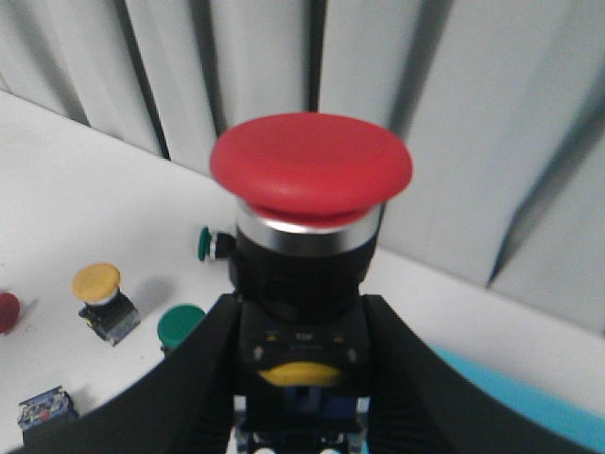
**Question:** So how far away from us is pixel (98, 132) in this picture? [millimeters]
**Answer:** approx. 640 millimeters

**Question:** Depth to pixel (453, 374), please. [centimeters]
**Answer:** approx. 8.2 centimeters

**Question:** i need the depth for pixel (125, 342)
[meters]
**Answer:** approx. 0.427 meters

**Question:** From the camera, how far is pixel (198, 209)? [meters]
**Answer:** approx. 0.548 meters

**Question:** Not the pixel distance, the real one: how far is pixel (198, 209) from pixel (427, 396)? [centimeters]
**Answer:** approx. 49.5 centimeters

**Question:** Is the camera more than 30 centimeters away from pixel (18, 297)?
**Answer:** yep

